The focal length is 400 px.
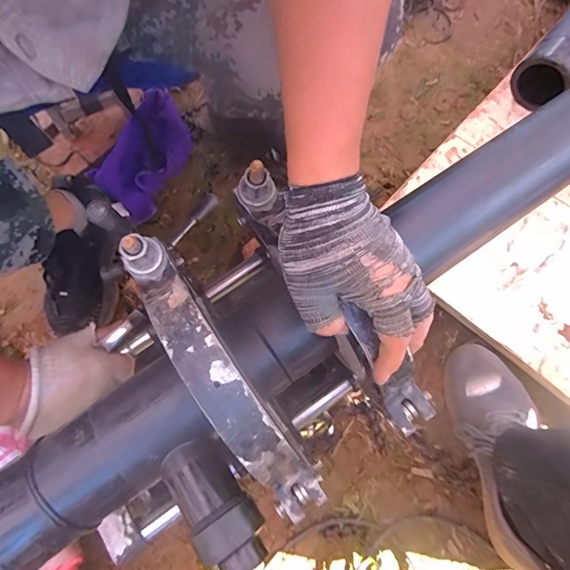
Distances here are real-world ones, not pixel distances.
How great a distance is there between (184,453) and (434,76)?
0.76 meters

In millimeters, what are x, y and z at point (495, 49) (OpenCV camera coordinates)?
(405, -455, 775)

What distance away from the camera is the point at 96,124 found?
769 mm

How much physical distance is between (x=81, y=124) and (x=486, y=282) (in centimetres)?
76.6

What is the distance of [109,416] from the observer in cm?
33.3

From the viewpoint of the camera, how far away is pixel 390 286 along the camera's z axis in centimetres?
26.2

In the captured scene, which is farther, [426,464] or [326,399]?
[426,464]

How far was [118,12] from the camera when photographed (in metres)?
0.34

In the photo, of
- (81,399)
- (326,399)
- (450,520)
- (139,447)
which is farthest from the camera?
(450,520)

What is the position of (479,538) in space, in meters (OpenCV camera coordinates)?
(0.254, 0.331, 0.525)

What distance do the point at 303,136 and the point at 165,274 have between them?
0.555ft

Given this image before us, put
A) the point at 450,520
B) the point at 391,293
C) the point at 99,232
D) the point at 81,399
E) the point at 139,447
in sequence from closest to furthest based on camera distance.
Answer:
the point at 391,293
the point at 139,447
the point at 81,399
the point at 450,520
the point at 99,232

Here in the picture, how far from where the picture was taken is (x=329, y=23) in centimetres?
23.8

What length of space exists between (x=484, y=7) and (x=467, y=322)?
65.1 cm

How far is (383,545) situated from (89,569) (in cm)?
40.3

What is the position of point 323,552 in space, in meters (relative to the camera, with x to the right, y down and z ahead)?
(0.051, 0.357, 0.537)

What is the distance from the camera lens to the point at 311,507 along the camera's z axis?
22.32 inches

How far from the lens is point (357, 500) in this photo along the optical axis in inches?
21.68

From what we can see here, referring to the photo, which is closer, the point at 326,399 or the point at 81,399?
the point at 81,399

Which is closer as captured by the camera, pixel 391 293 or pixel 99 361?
pixel 391 293

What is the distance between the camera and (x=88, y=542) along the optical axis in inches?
22.63

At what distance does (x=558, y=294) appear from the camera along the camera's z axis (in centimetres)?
56.7

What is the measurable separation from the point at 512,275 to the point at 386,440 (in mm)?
303
